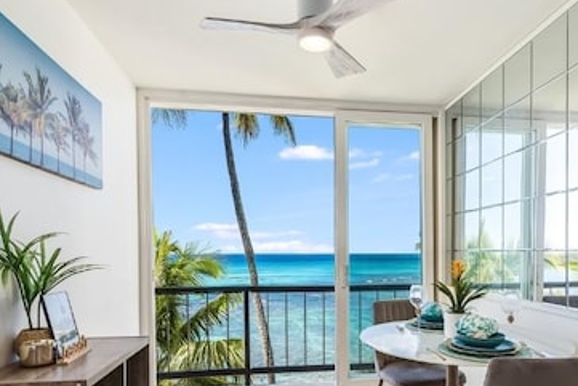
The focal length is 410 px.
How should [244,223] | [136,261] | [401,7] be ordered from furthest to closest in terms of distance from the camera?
[244,223]
[136,261]
[401,7]

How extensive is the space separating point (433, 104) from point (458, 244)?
126 centimetres

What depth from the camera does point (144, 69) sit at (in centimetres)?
316

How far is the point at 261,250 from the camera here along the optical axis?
10.2 metres

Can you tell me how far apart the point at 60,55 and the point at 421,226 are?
2785 mm

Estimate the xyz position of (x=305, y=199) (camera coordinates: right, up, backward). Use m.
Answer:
(0.46, -0.21, -10.07)

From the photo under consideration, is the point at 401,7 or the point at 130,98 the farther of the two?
the point at 130,98

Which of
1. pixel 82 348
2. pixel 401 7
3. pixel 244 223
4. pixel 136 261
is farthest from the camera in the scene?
pixel 244 223

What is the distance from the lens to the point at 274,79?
3.18m

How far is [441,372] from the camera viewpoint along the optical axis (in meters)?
2.29

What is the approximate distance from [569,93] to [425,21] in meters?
0.86

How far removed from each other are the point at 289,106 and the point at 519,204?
1.95m

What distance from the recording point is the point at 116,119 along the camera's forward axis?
303 cm

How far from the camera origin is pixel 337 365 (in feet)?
10.9

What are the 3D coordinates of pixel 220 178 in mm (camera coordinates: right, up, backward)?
(-1341, 231, -8945)

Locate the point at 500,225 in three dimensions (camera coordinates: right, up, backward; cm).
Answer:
(146, -22, -267)

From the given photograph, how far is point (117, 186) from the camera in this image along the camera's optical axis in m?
2.99

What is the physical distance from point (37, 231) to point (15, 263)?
1.10 ft

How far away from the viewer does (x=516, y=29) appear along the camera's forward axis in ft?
7.79

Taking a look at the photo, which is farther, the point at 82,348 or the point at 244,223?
the point at 244,223

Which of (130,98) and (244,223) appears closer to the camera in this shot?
(130,98)

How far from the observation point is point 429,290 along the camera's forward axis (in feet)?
11.2

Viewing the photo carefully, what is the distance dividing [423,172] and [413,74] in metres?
0.94
